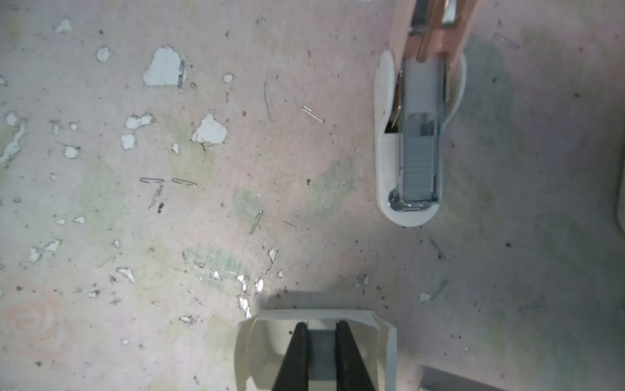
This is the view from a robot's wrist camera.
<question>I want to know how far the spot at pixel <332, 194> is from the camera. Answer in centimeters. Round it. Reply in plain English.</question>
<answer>The spot at pixel <332, 194> lies at roughly 11 centimeters from the camera.</answer>
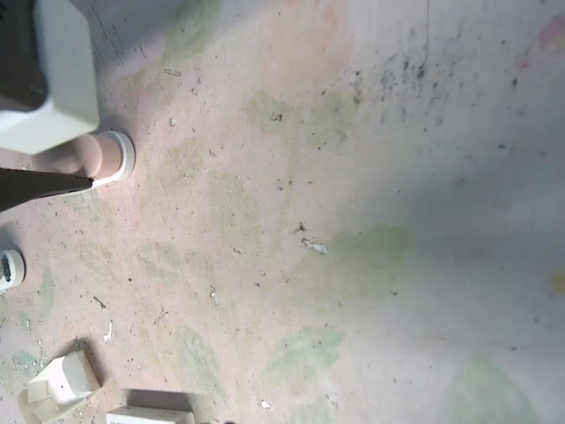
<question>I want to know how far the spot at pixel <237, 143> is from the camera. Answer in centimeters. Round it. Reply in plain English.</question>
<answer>The spot at pixel <237, 143> lies at roughly 17 centimeters from the camera.</answer>
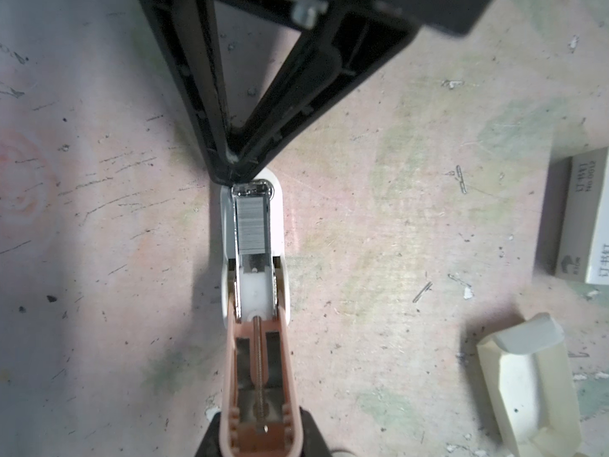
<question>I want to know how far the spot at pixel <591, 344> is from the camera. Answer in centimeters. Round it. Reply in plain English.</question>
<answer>The spot at pixel <591, 344> lies at roughly 17 centimeters from the camera.</answer>
